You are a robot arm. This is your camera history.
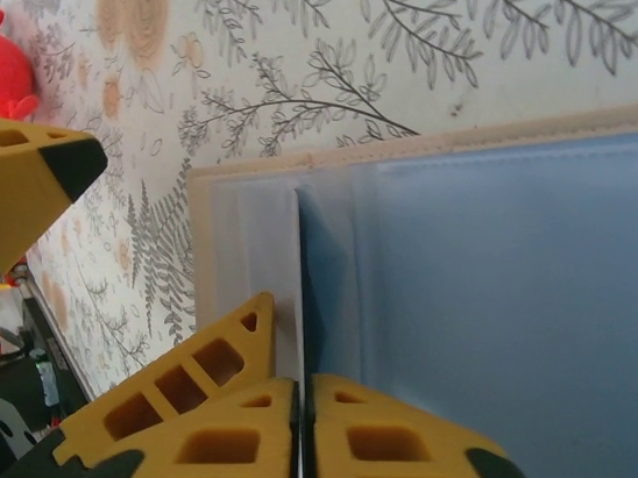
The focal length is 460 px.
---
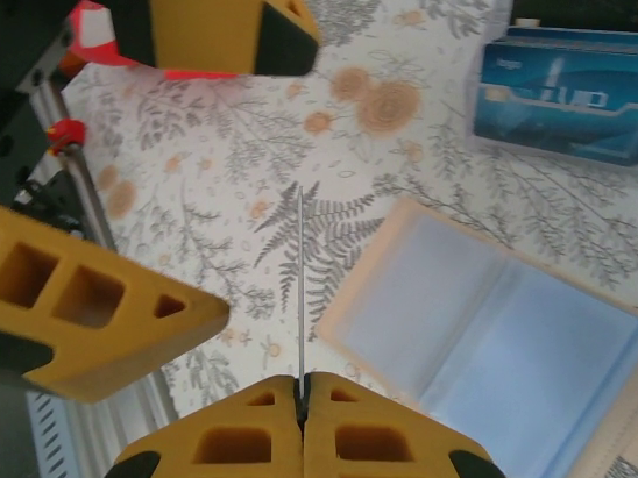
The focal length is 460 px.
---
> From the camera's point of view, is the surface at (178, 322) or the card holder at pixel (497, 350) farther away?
The card holder at pixel (497, 350) is deeper.
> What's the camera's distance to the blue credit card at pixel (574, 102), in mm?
It's roughly 238 mm from the lens.
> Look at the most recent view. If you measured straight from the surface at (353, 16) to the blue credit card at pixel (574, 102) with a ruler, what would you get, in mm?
Best guess: 206 mm.
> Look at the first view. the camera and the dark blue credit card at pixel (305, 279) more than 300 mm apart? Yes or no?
no
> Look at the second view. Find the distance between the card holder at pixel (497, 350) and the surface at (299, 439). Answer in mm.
I get 201 mm.
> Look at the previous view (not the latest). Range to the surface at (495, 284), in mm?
89 mm from the camera.
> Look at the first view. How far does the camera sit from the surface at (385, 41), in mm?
Somewhere near 103 mm.
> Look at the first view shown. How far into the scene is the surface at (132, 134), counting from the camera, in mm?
Looks like 212 mm.
